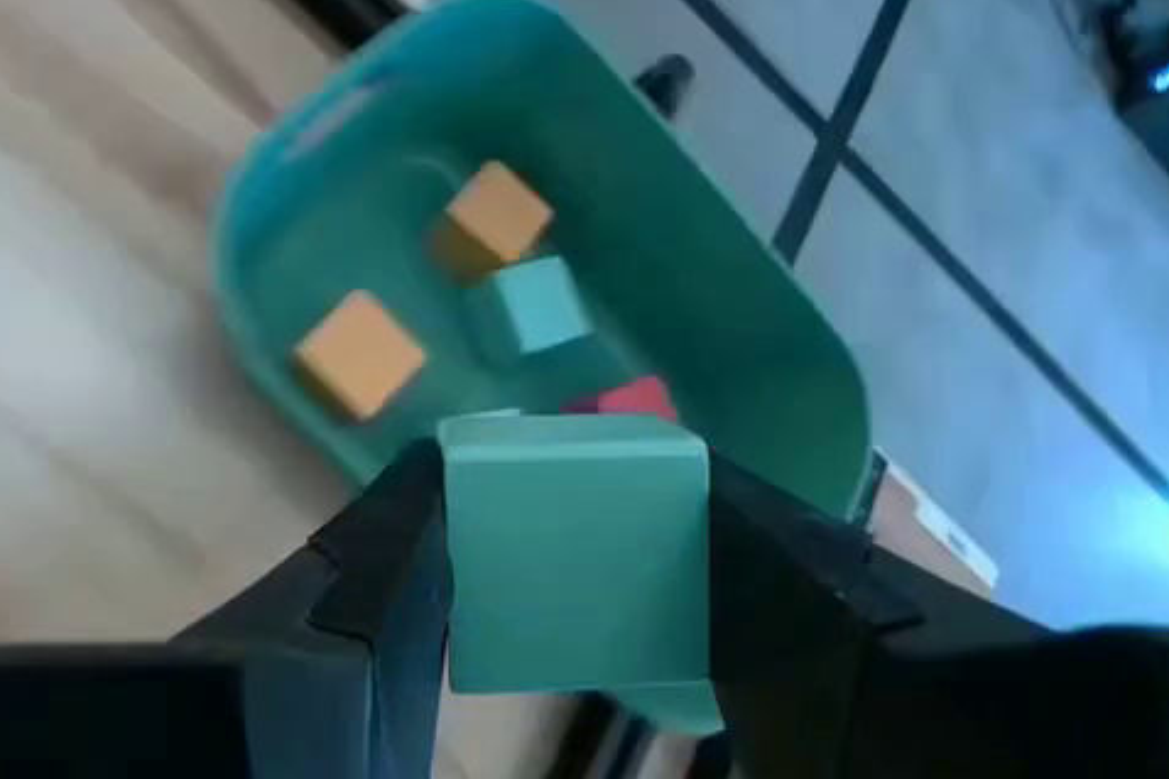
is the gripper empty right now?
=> No, it's holding a block between its fingers.
Exceeds 60 millimeters in width: the teal cube near <535, 304>? (Y/N)
=> N
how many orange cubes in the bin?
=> Two orange cubes
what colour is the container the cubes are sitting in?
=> The container is teal green.
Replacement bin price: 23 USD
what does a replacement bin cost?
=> 23 USD
In terms of depth, which comes first from the camera: the tray near <677, 292> or the teal-green block near <577, 513>?
=> That would be the teal-green block.
